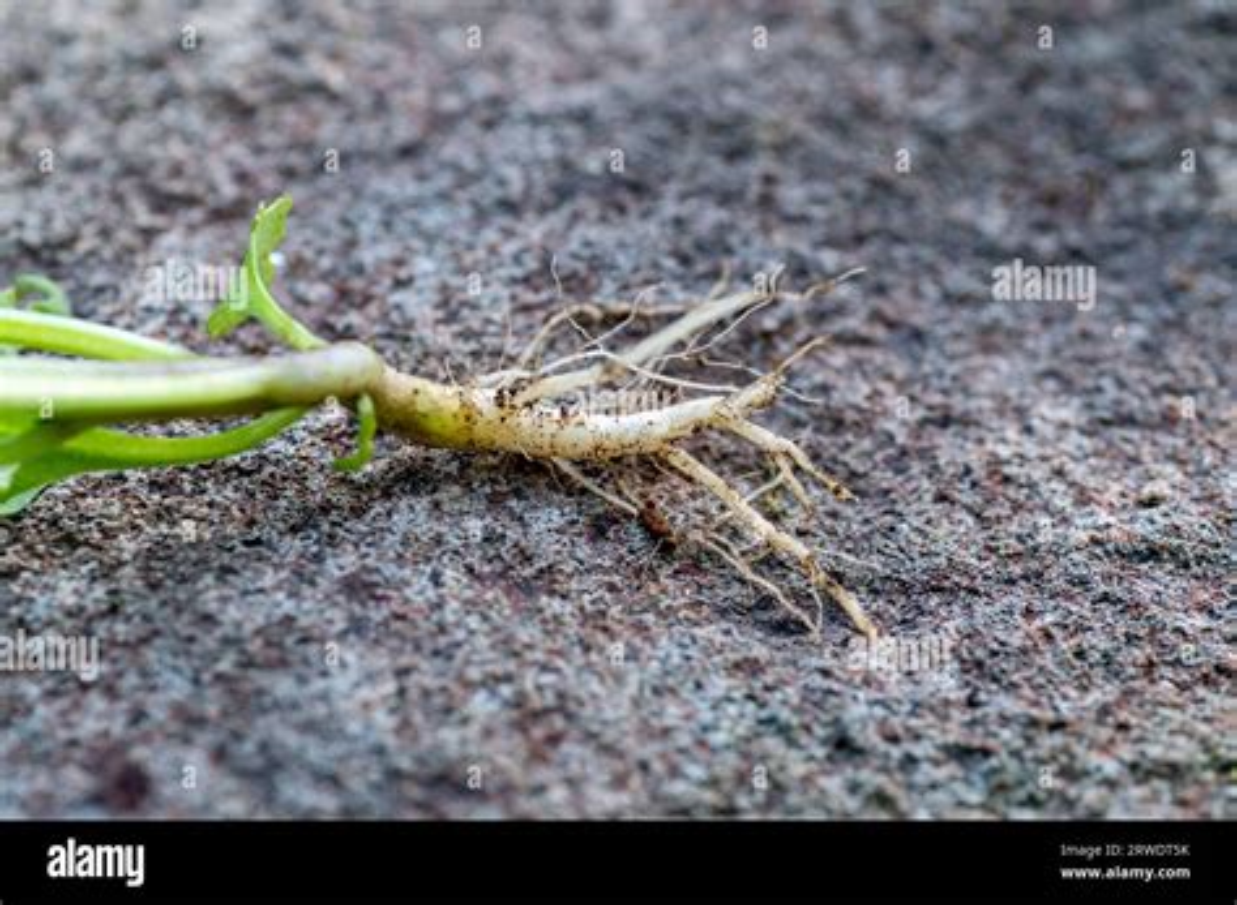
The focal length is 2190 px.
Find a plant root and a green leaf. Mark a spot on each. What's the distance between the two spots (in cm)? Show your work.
Plant root: at (640, 434), depth ≈ 26.2 cm
Green leaf: at (262, 282), depth ≈ 25.4 cm
Gap across the image ≈ 4.7 cm
Depth gap = 26.2 − 25.4 = 0.8 cm
Total distance = √(gap across the image² + depth gap²) = √(4.7² + 0.8²) = 4.8 cm
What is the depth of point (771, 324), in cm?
30.3
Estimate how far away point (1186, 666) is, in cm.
24.6
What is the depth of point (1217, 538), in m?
0.267
